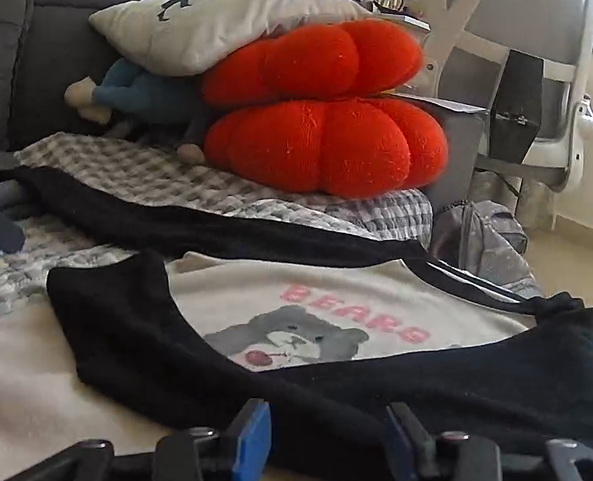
- Estimate the camera's range to the spot at pixel (234, 68).
A. 205.8 centimeters
B. 68.3 centimeters
C. 142.5 centimeters
D. 98.7 centimeters
- B
- I need the actual distance from the spot at pixel (234, 68) to the spot at pixel (391, 46), not the on-screen one.
A. 22.8 centimeters
B. 41.5 centimeters
- A
- How far is the spot at pixel (170, 357) from me, looking through this camera?
A. 23.4 centimeters
B. 112.3 centimeters
C. 246.0 centimeters
D. 51.3 centimeters
- A
